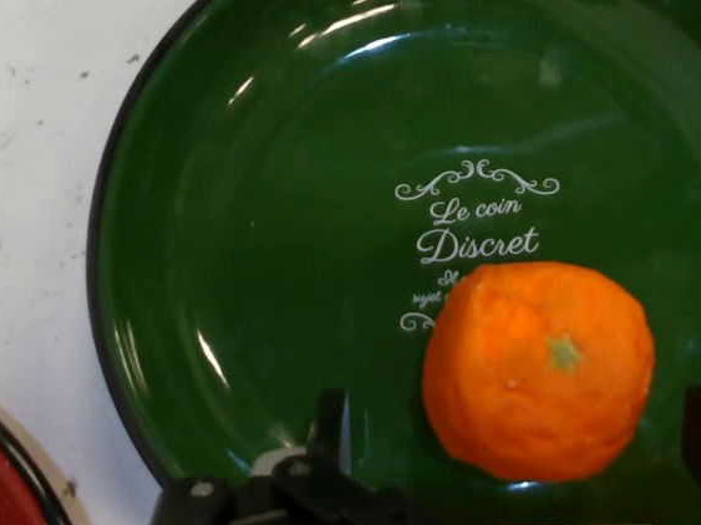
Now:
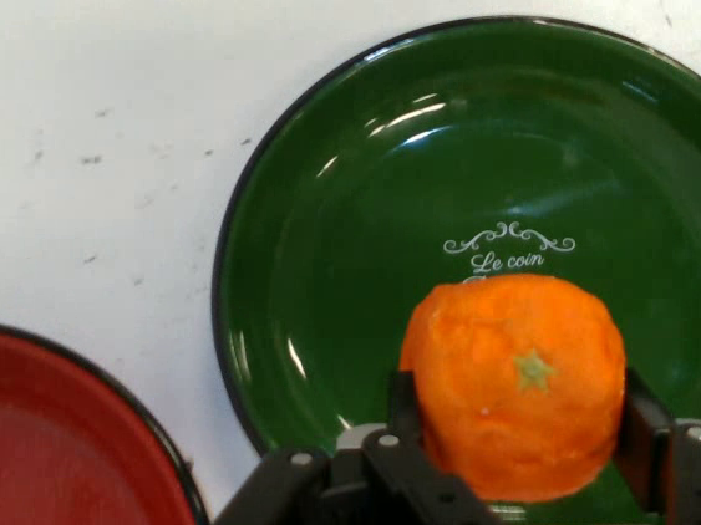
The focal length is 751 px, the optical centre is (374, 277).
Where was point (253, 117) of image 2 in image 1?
[142, 27]
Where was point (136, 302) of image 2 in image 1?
out of view
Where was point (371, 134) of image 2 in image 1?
[299, 47]
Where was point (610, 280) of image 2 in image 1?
[605, 231]
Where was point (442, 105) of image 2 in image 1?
[391, 6]
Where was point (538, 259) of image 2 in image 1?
[514, 205]
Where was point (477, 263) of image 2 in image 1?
[438, 212]
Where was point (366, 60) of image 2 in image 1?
out of view
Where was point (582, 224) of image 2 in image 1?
[568, 161]
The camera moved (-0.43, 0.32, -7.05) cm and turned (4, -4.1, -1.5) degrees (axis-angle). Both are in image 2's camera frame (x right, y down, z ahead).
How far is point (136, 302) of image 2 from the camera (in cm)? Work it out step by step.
Match in image 1: out of view, so can't triangulate
Estimated depth: about 33.0 cm
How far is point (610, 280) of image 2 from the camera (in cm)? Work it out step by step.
Match in image 1: (605, 231)
Lens distortion: small
With the camera's turn undone = (605, 231) rotated by (-4, 4.1, 1.5) degrees = (665, 290)
Shift in x = 665 - 610 = 55 px
Pixels from centre = 665 - 374 = 291 px
Depth = (focal length * move right - pixels from centre * move ahead) / shift = (751 * (-0.43) - 291 * (-7.05)) / 55 = (-322.93 - (-2051.55)) / 55 = 1728.62 / 55 = 31.4 cm
